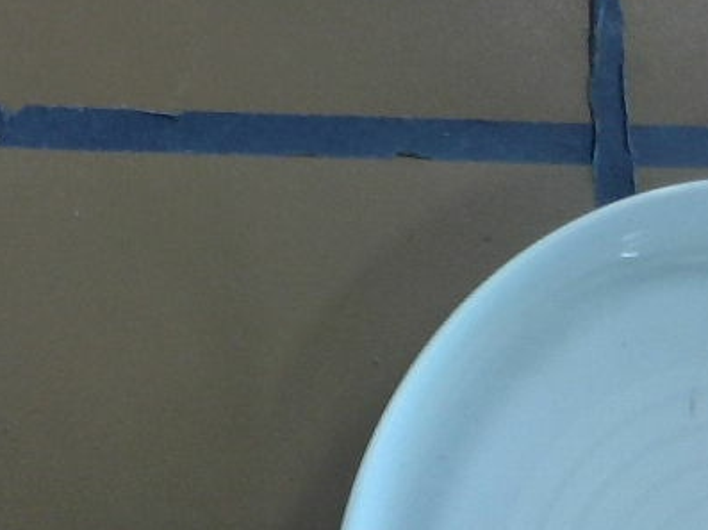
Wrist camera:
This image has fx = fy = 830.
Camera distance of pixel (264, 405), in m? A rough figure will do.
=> Roughly 0.17 metres.
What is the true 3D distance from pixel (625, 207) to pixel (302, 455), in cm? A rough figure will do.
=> Roughly 8 centimetres.
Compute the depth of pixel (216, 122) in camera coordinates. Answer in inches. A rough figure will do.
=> Roughly 7 inches.
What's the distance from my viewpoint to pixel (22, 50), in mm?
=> Roughly 174 millimetres.
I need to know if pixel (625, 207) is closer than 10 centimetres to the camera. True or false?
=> False.
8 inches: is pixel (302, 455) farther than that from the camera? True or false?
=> False.
